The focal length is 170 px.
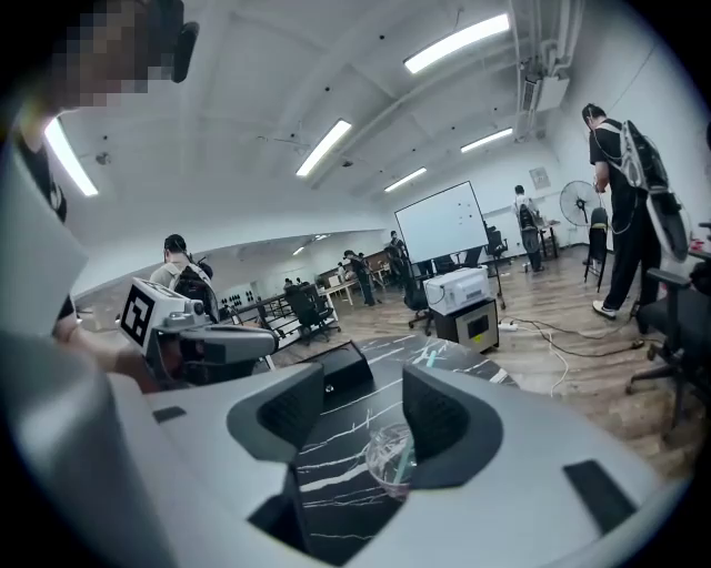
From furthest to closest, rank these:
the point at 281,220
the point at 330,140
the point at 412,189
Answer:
1. the point at 412,189
2. the point at 281,220
3. the point at 330,140

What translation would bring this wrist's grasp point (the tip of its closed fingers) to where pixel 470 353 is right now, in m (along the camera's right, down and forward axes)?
(0.307, 0.145, 0.280)

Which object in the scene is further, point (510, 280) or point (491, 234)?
point (491, 234)

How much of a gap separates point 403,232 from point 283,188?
2974 mm

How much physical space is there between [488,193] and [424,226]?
3238 millimetres

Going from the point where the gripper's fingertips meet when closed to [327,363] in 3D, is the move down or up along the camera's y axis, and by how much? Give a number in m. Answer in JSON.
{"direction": "down", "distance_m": 0.193}

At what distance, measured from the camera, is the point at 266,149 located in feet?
7.66

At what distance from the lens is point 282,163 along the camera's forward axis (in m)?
2.83

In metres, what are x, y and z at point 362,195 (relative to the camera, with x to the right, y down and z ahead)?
(0.066, -2.777, 5.066)

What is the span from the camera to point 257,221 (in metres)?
2.90

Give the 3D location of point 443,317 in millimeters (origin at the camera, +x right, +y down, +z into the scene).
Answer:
(669, 297, 1245)

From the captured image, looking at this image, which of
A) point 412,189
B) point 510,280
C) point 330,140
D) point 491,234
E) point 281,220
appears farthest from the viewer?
point 412,189

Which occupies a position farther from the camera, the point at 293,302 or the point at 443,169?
the point at 443,169

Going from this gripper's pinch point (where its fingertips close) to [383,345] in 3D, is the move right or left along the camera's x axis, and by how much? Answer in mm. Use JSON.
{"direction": "right", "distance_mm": 95}

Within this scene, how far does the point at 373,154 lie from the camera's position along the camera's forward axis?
3335 mm

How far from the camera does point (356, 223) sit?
459.9 centimetres

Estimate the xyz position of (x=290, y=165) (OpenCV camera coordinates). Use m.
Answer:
(-1.497, -2.463, 2.985)

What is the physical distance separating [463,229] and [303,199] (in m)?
3.50

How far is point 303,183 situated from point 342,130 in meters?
2.39

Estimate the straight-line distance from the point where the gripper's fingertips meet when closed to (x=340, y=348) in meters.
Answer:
0.47

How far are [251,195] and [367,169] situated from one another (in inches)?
111.21

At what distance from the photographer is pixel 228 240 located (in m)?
2.48

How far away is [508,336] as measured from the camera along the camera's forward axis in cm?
125.4

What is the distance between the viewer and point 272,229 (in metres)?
3.08

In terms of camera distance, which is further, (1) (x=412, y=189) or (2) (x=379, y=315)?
(1) (x=412, y=189)

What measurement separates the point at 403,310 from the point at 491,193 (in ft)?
13.27

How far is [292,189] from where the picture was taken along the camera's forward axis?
11.624 feet
